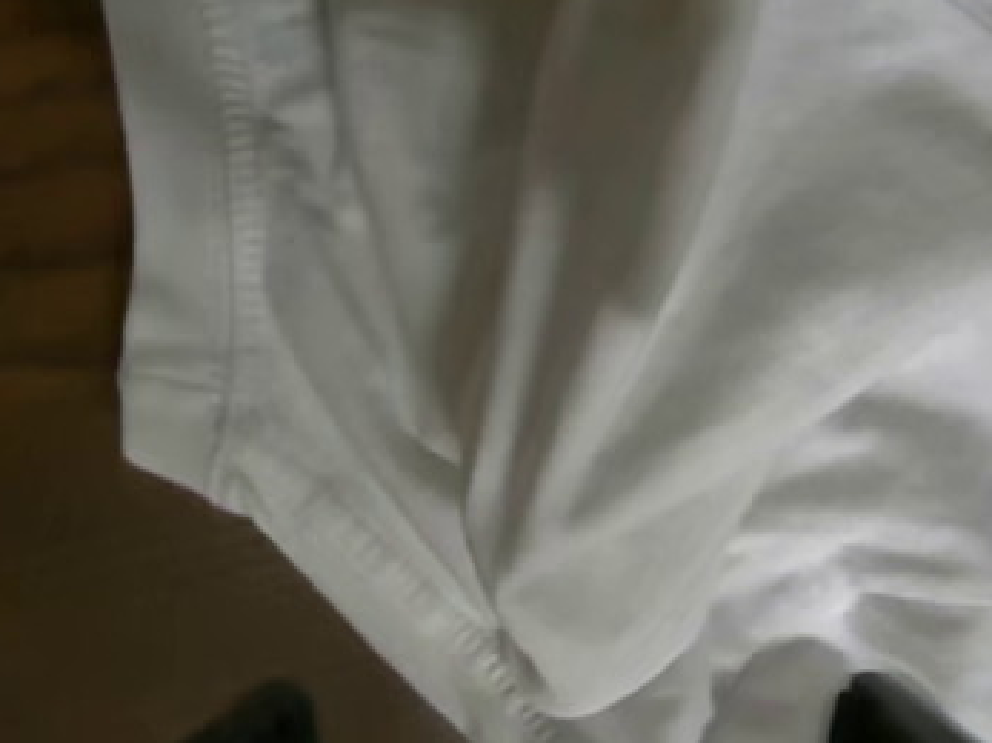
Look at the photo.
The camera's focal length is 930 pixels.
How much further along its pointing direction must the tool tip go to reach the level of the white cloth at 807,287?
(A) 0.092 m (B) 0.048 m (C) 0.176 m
A
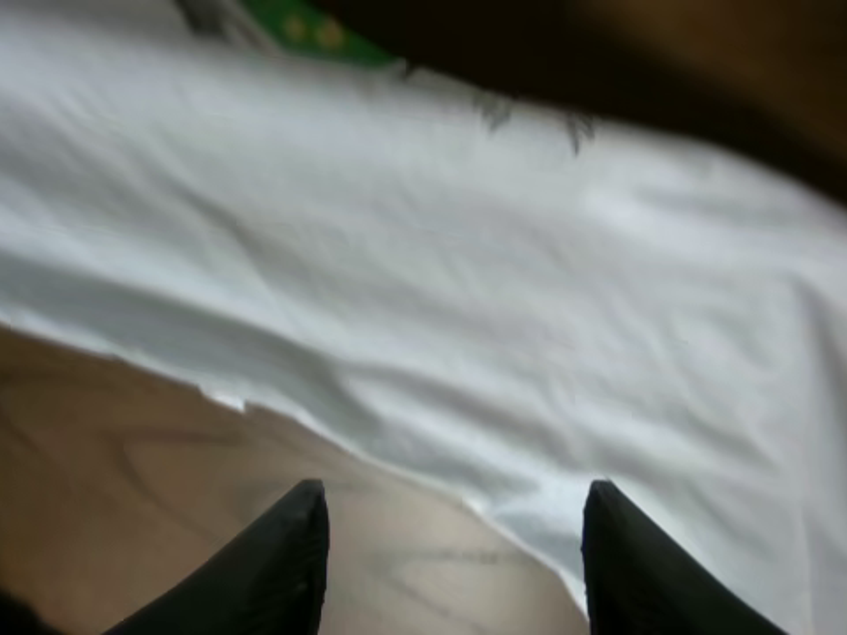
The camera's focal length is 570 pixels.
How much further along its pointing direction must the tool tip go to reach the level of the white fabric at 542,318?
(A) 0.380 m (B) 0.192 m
B
